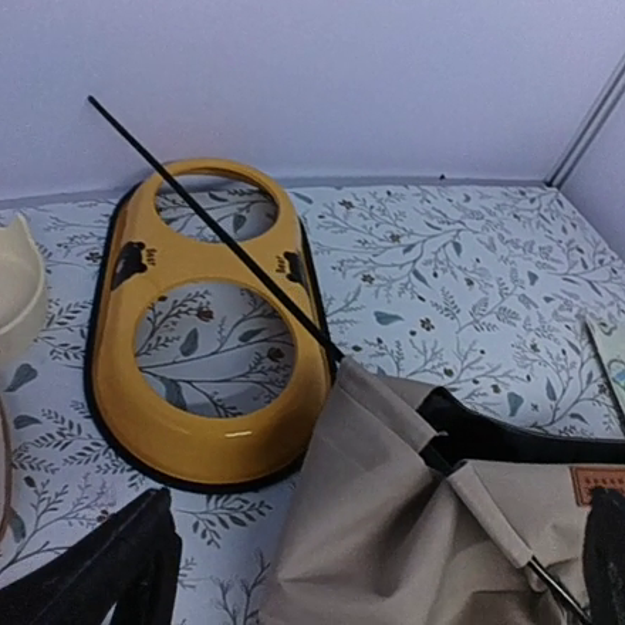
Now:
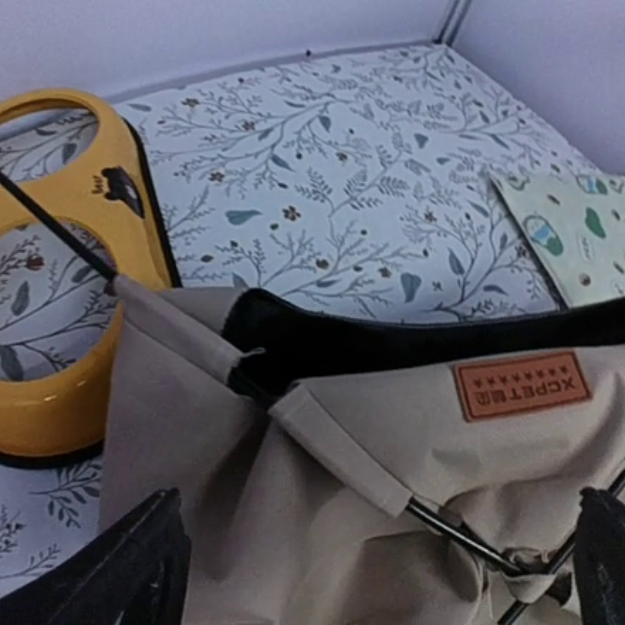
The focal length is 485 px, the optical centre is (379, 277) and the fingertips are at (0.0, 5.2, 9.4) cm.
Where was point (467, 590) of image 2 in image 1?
out of view
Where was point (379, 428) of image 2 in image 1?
[518, 502]
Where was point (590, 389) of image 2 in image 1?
out of view
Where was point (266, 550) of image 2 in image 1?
[423, 577]
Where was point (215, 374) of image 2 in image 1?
[412, 444]
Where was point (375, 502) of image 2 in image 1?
[507, 555]
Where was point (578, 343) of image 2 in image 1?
out of view
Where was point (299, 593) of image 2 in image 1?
[424, 619]
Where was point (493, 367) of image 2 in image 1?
[597, 471]
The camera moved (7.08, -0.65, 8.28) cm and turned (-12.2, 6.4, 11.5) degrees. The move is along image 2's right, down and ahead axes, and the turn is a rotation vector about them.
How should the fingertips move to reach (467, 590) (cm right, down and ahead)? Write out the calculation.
Match in image 1: out of view, so can't triangulate
Depth by eye: about 19.1 cm
Right of the camera: about 4.1 cm
Down from the camera: about 14.6 cm
From the fingertips = (right, down, depth) - fingertips = (4.1, 14.6, 19.1) - (0.0, 5.2, 9.4) = (4.1, 9.4, 9.7) cm
Is that point where the fingertips would close? no
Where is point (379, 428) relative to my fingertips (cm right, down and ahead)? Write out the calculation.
Match in image 1: (518, 502)
Lens distortion: too large to triangulate
Depth by eye: about 20.3 cm
Right of the camera: about 0.0 cm
Down from the camera: about 6.5 cm
From the fingertips = (right, down, depth) - fingertips = (0.0, 6.5, 20.3) - (0.0, 5.2, 9.4) = (0.0, 1.3, 10.9) cm
Is that point where the fingertips would close? no
